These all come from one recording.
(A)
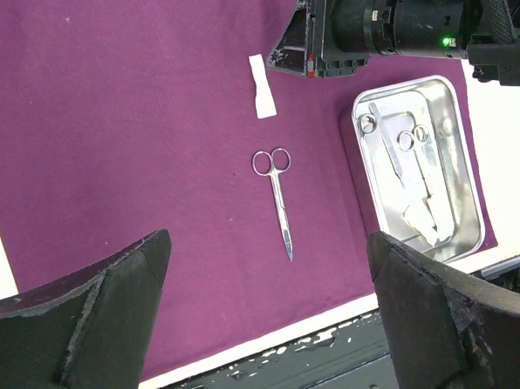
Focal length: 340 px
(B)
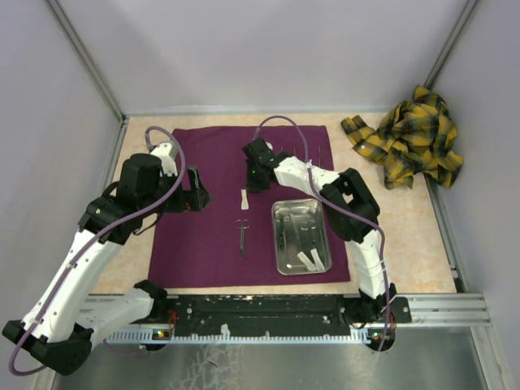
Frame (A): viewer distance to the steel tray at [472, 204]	458 mm
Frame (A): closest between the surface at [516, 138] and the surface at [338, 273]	The surface at [338, 273]
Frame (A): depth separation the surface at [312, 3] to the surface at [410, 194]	178 mm
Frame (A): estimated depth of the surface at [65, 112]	348 mm
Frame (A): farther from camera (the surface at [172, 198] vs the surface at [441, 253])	The surface at [441, 253]
